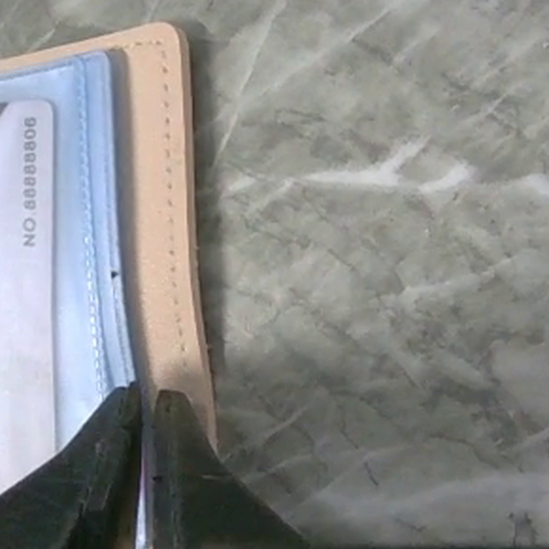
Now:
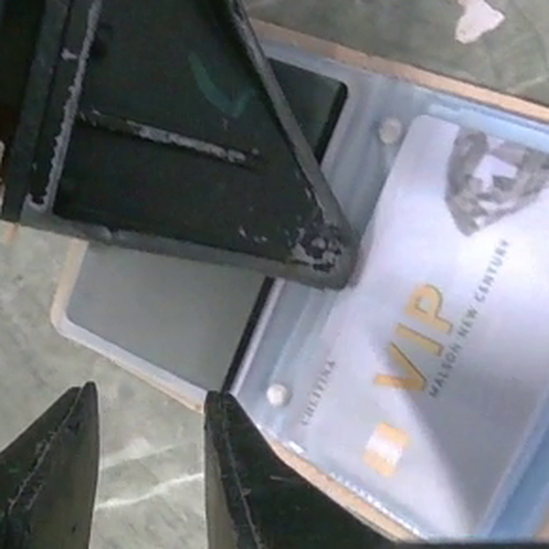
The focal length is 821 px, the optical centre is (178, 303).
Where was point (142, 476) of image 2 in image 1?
out of view
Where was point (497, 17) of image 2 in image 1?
out of view
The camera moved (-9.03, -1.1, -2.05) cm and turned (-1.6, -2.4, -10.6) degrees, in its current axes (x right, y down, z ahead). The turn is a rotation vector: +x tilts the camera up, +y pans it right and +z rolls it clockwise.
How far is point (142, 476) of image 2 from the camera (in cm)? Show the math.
In image 1: out of view, so can't triangulate
Depth by eye: about 24.2 cm
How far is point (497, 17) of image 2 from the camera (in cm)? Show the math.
In image 1: out of view, so can't triangulate
Depth by eye: about 18.9 cm
